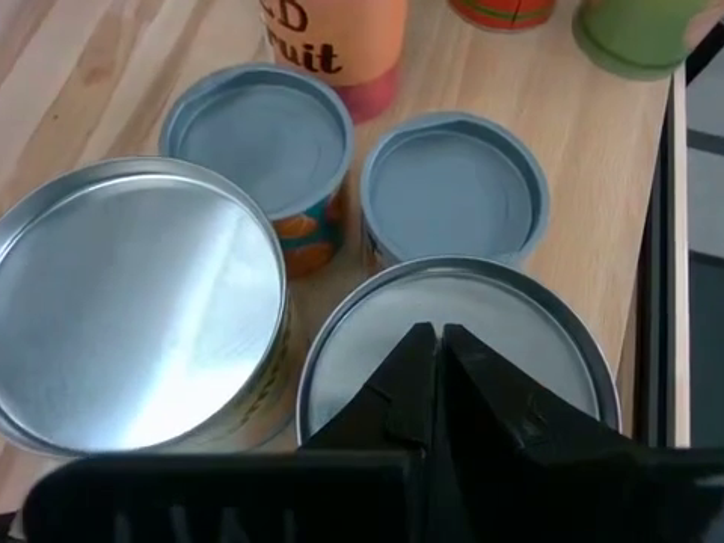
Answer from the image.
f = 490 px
How far is the surface at (518,125) from where the picture was taken? A rough figure will do. -> 244 mm.
Estimate the distance that separates the surface at (64,85) and the surface at (705,338). A rough figure will do. -> 1383 mm.
What's the range from the camera to the surface at (64,85)? A rough figure will do. -> 421 mm.
